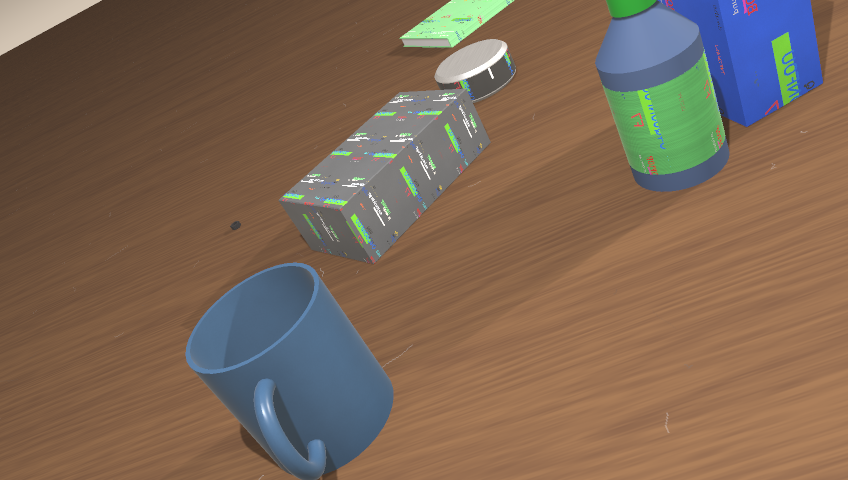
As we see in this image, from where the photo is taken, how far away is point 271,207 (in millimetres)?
769

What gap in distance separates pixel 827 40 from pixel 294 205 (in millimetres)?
447

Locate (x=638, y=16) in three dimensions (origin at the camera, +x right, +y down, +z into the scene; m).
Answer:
(0.133, -0.138, 0.434)

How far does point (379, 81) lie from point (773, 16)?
21.95 inches

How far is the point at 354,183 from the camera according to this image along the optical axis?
1.889 feet

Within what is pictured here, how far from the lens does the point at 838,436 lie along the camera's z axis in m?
0.30

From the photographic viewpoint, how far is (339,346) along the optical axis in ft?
1.32

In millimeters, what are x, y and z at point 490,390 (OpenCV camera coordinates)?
(39, 89, 415)

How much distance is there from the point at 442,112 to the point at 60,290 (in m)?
0.55

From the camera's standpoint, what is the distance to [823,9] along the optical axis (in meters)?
0.59

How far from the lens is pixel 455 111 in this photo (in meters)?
0.62

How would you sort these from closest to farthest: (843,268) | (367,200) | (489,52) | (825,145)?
(843,268), (825,145), (367,200), (489,52)

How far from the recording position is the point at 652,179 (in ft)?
1.60

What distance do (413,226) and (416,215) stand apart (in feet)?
0.04

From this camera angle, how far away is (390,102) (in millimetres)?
685

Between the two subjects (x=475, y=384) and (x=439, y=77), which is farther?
(x=439, y=77)

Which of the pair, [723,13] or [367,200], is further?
[367,200]
